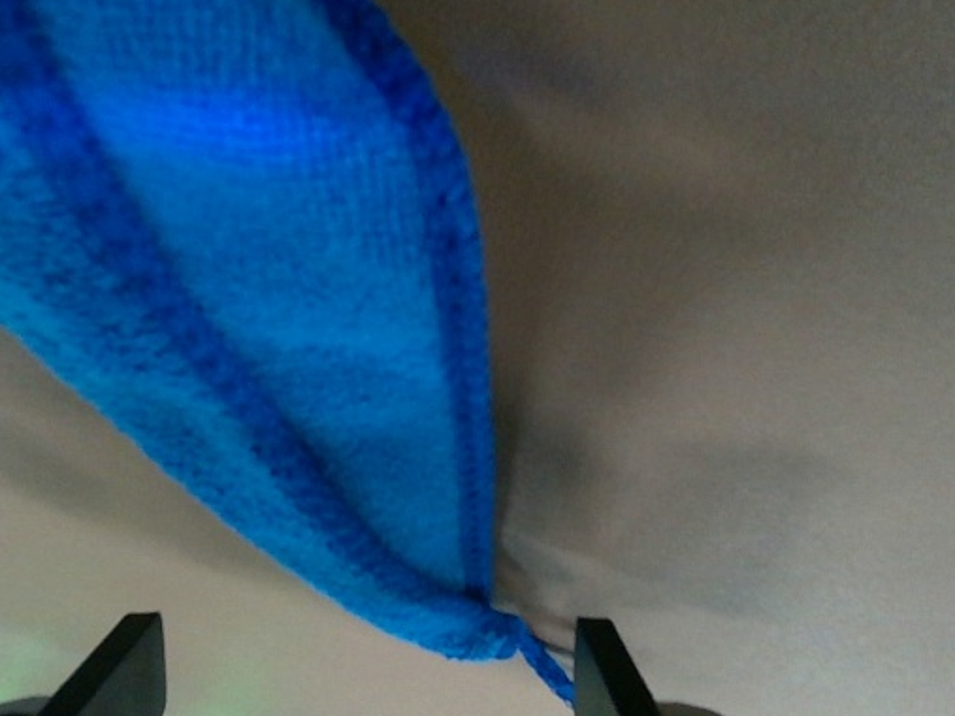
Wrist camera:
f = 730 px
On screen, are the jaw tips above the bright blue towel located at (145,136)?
No.
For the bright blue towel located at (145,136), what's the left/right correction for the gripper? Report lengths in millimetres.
21 mm to the left, more or less.
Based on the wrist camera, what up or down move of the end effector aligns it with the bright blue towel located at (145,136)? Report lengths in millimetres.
About 95 mm up.
